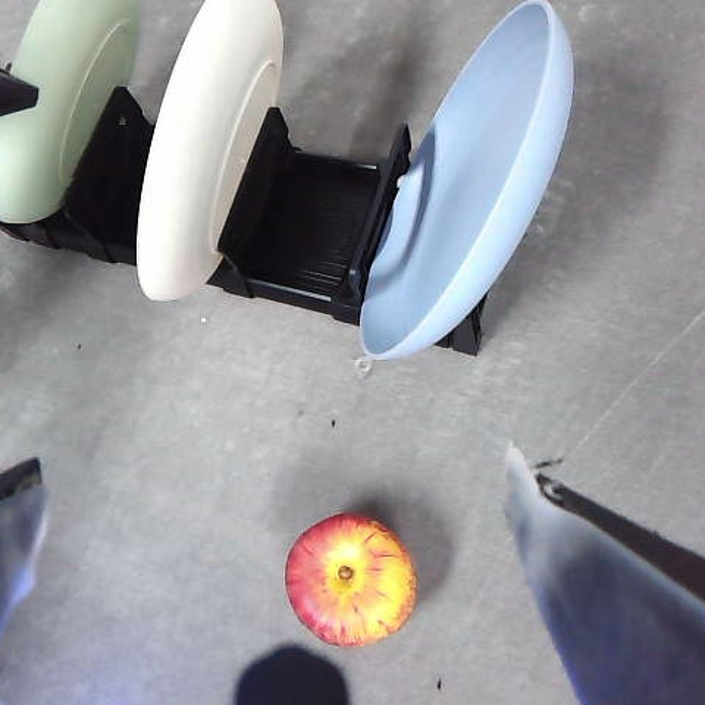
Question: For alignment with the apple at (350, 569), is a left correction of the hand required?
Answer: no

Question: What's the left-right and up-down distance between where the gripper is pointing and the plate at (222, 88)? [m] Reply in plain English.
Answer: Jog 0.029 meters to the left and 0.074 meters up.

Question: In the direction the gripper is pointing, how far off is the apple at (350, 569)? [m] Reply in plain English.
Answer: 0.175 meters forward.

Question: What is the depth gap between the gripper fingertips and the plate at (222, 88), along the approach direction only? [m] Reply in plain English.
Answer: About 0.238 meters along the axis.

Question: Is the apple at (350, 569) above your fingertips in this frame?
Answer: No.

